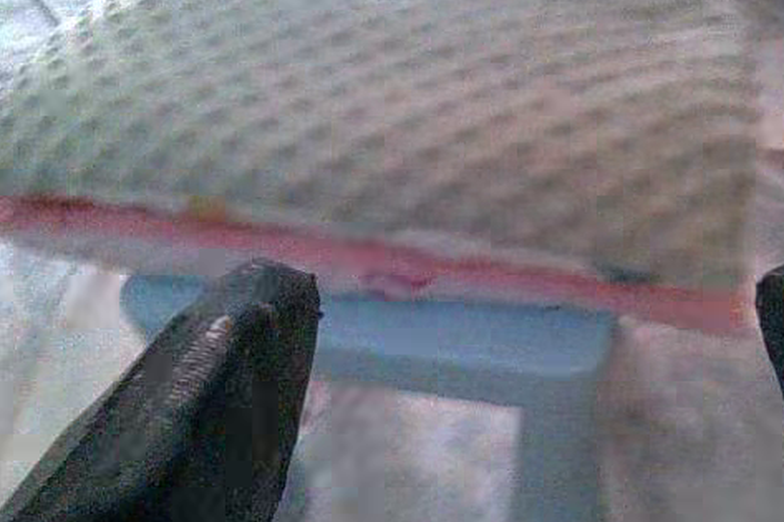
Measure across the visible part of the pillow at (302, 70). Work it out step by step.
True size ≈ 35.9 cm
Edges: (54, 39), (756, 129)
Size in pixels = √((756 - 54)² + (129 - 39)²) = 708 px
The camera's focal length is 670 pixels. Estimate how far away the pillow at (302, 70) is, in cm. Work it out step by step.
Distance from the camera = focal length · true size / size in pixels = 670 · 35.9 / 708 = 34.0 cm
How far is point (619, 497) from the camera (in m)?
0.598
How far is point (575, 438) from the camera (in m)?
0.413
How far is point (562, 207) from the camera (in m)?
0.290
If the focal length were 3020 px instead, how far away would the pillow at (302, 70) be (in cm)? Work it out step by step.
Distance from the camera = focal length · true size / size in pixels = 3020 · 35.9 / 708 = 153.1 cm
